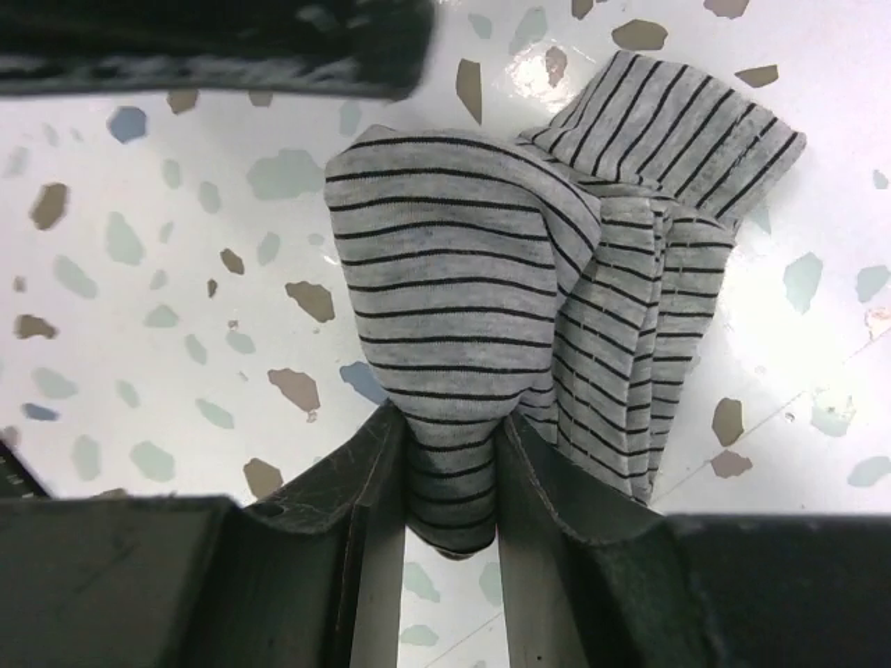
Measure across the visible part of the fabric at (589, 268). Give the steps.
True size ≈ 10.3 cm
Edge pixels: (548, 124), (651, 483)
Size in the image = √((651 - 548)² + (483 - 124)²) = 373 px
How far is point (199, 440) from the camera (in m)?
0.20
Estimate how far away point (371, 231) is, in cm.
10.8
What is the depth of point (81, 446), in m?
0.21
